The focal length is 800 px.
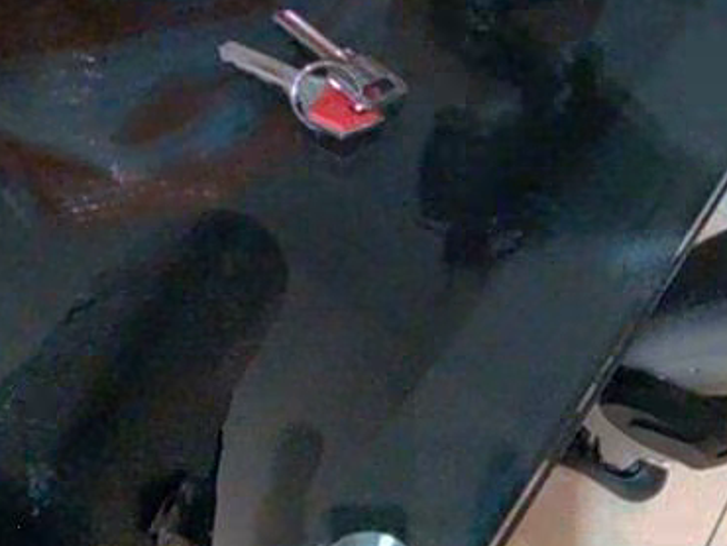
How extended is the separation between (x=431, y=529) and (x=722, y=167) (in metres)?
0.123

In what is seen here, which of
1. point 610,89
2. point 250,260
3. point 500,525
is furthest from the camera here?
point 610,89

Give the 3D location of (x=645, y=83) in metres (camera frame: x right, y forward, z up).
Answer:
(0.079, 0.216, 0.053)

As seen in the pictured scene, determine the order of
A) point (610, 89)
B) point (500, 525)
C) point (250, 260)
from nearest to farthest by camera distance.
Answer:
point (250, 260)
point (500, 525)
point (610, 89)

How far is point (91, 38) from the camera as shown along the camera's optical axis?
21.6 cm

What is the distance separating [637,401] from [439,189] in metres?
0.304

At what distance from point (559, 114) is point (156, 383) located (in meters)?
0.165

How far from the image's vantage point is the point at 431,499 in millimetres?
182

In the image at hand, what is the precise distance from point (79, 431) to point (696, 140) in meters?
0.191

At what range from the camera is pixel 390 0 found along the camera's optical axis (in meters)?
0.221

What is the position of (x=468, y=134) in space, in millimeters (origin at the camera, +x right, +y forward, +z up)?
(28, 210, 37)

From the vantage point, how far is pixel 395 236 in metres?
0.201

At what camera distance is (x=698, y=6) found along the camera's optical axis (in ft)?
0.727

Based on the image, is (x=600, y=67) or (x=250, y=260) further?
(x=600, y=67)

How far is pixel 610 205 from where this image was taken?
206 millimetres

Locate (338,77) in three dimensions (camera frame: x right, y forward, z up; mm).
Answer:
(-7, 210, 52)

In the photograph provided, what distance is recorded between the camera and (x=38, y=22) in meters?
0.216

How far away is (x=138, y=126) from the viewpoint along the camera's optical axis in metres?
0.208

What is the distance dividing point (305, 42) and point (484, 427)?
11.1 centimetres

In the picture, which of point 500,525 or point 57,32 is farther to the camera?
point 57,32

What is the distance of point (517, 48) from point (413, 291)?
0.077 meters

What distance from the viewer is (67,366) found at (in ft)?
0.224
